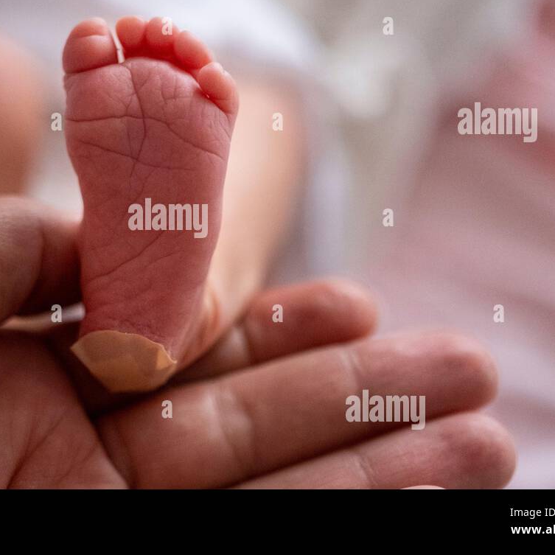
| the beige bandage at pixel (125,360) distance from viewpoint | 18.8 cm. |
